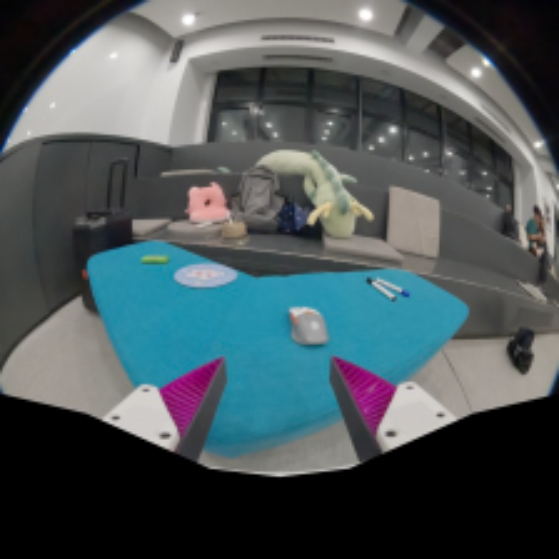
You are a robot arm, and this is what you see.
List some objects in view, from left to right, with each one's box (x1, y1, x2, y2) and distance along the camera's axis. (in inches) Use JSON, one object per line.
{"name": "beige cushion", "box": [132, 220, 172, 237], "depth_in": 46.7}
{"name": "beige cushion", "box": [167, 220, 222, 240], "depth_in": 48.5}
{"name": "pink plush toy", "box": [185, 182, 230, 222], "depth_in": 58.1}
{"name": "beige hat", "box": [222, 222, 247, 240], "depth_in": 46.4}
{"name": "gray backpack", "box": [232, 167, 284, 232], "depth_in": 52.4}
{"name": "green dragon plush toy", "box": [257, 150, 374, 240], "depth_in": 45.3}
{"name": "dark blue bag", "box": [277, 200, 322, 237], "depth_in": 53.1}
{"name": "gray computer mouse", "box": [289, 307, 329, 344], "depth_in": 15.7}
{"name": "beige cushion", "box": [322, 235, 404, 265], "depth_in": 46.1}
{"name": "beige cushion", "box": [387, 187, 439, 257], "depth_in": 52.4}

